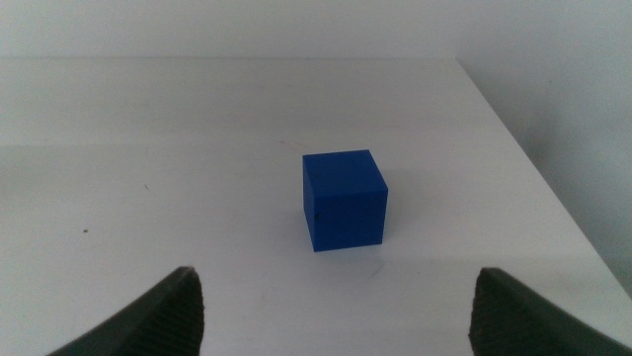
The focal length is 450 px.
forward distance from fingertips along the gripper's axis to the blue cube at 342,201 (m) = 0.166
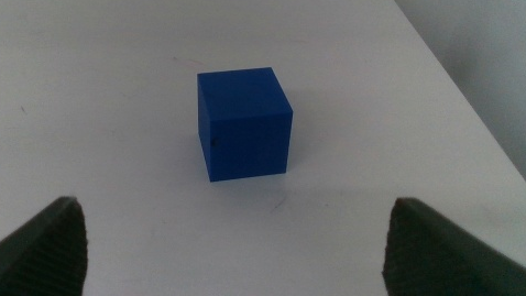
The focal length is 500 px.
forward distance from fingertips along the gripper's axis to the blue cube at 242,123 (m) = 0.164
